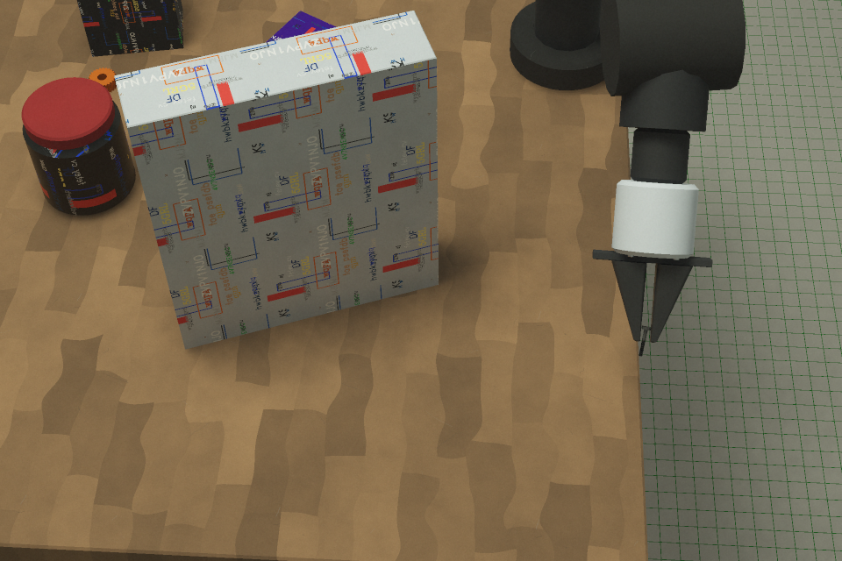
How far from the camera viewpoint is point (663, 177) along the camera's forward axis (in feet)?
3.33

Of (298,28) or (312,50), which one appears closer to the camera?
(312,50)

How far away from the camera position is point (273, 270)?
111.7 cm

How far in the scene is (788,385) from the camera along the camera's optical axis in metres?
2.14

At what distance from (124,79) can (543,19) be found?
0.49 meters

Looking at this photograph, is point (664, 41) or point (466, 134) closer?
point (664, 41)

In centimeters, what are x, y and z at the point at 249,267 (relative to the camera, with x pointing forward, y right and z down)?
(110.6, -14.0, -1.0)

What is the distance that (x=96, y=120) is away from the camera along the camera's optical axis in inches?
46.95

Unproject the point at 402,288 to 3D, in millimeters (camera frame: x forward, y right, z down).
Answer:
(1190, -17, 7)

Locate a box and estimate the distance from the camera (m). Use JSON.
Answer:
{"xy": [290, 174], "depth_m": 1.038}

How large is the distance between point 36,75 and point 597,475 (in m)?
0.71

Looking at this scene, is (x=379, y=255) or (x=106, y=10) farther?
(x=106, y=10)

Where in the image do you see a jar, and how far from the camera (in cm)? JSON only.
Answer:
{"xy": [78, 145], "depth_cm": 118.9}

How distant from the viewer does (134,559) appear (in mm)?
1054

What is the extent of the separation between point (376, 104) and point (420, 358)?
0.811 ft

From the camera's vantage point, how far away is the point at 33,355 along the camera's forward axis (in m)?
1.16

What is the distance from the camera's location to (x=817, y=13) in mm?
2685

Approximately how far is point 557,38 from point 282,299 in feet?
1.31

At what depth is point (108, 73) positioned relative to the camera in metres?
1.36
